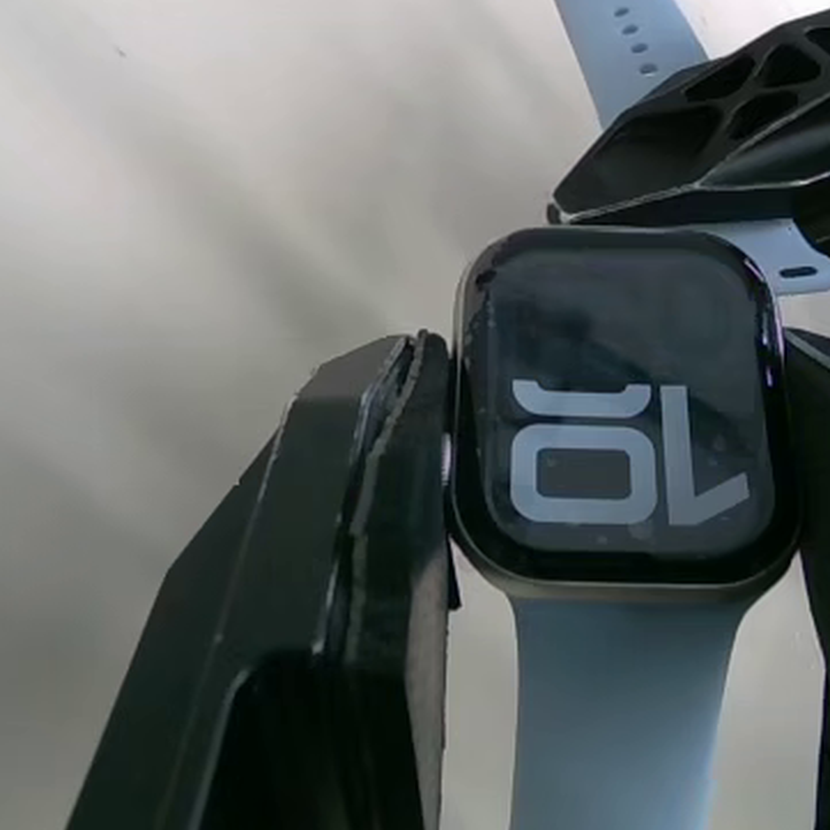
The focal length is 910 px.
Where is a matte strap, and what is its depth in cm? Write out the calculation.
Position in the image: (621, 681)
Opposite edges: (518, 725), (716, 729)
Size in pixels = √((716 - 518)² + (729 - 725)²) = 198 px
True size ≈ 2.0 cm
Depth = focal length · true size / size in pixels = 910 · 2.0 / 198 = 9.2 cm
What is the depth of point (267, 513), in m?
0.064
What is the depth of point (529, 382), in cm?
9.0
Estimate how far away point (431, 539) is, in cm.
7.6
